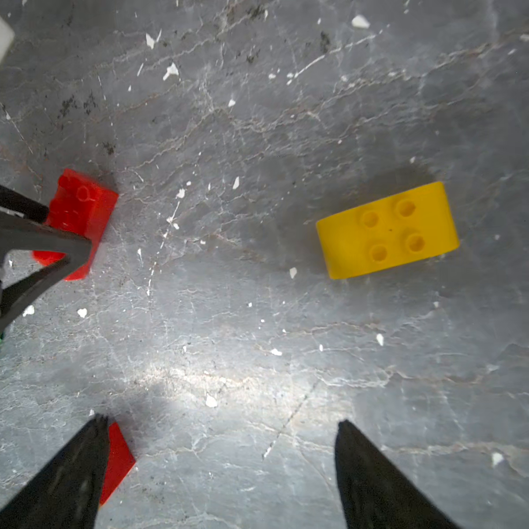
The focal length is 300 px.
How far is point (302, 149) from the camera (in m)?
0.17
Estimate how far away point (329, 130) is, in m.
0.17
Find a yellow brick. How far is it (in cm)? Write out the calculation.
Location: (396, 230)
Edges: (378, 200), (396, 265)
Size in pixels = √((396 - 378)² + (265 - 200)²) = 67 px
Actual size ≈ 3.1 cm
Depth = focal length · actual size / size in pixels = 300 · 3.1 / 67 = 13.9 cm
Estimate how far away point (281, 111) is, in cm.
17.5
